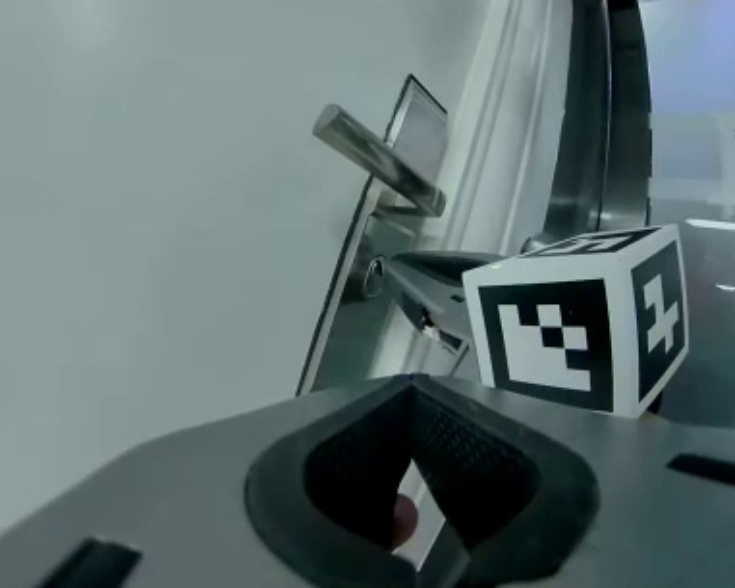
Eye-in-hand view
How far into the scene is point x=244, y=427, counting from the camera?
Roughly 8.1 centimeters.
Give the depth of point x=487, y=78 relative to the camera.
Roughly 27.6 centimeters.
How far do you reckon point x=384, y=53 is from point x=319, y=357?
Roughly 28.9 centimeters.
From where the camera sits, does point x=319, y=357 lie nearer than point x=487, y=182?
Yes.
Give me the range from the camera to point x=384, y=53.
Roughly 21.5 centimeters.
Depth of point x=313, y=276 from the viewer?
Roughly 23.9 centimeters.
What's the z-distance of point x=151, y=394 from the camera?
Roughly 18.2 centimeters.
